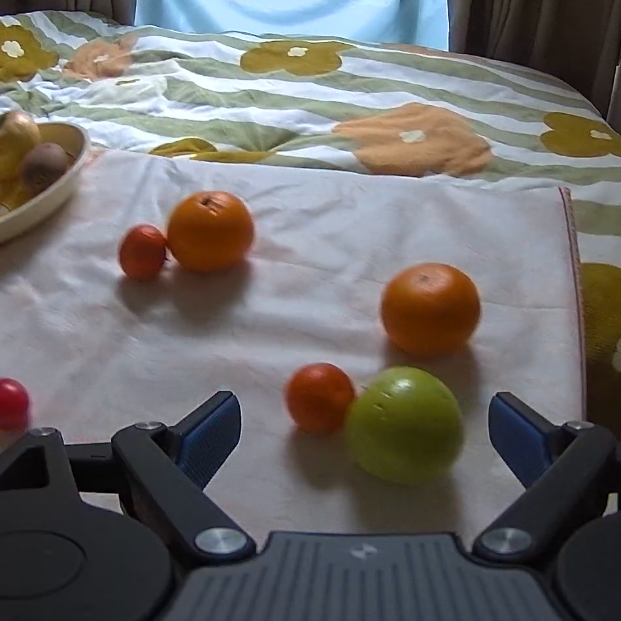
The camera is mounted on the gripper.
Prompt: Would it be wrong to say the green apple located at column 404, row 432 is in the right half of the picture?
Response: no

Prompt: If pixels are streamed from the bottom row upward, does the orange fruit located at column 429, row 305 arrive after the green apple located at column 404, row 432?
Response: yes

